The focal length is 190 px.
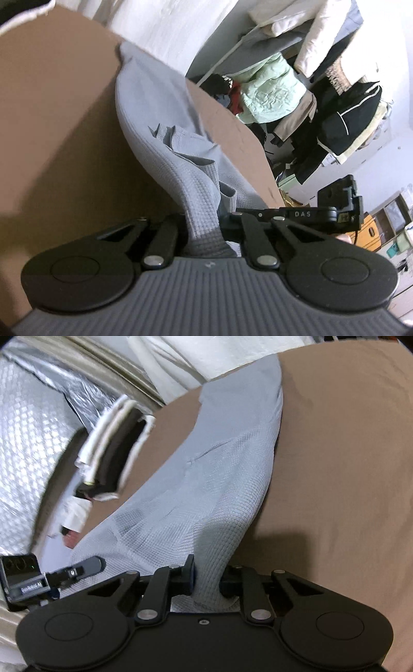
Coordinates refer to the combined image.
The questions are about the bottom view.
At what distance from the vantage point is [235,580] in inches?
3.77

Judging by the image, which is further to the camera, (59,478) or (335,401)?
(59,478)

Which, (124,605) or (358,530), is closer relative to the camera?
(124,605)

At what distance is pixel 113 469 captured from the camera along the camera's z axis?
61.3cm

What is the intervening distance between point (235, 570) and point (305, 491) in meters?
0.16

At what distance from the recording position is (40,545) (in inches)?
39.27

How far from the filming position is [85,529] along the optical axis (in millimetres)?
836

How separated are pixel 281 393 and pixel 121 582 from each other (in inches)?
14.66

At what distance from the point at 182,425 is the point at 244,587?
0.53 m

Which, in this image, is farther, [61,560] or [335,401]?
[61,560]

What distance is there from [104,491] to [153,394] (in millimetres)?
1075

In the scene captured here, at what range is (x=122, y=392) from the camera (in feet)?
3.78

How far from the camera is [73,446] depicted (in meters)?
1.02

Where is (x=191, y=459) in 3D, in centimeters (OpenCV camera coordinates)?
(-2.1, -10.0, 33.0)

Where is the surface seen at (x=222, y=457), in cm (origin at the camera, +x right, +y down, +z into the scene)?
(2.8, -8.7, 27.8)

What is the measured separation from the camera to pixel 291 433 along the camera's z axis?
0.818ft

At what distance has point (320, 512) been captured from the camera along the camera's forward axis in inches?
7.37

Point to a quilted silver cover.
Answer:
(28, 444)
